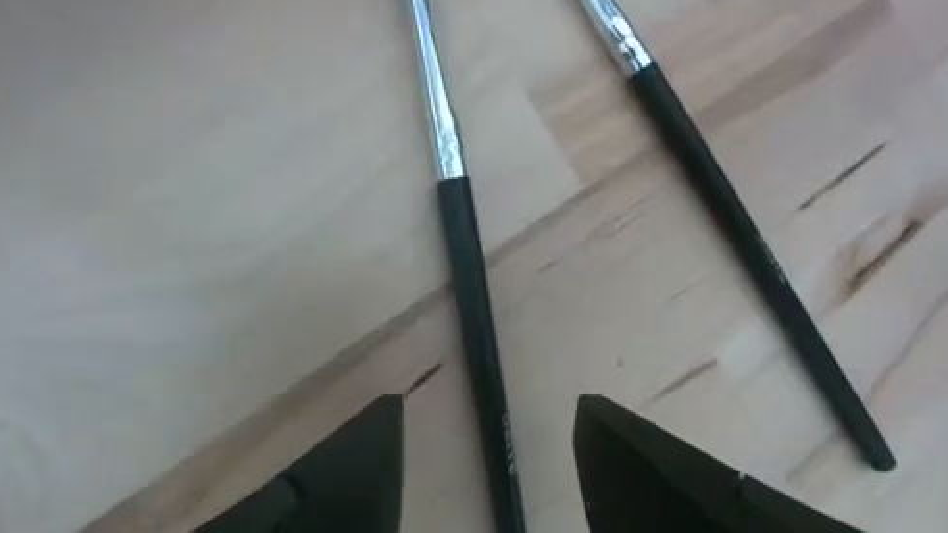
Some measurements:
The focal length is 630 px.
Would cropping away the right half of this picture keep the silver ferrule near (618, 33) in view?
no

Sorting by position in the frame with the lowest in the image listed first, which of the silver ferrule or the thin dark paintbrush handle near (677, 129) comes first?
the thin dark paintbrush handle

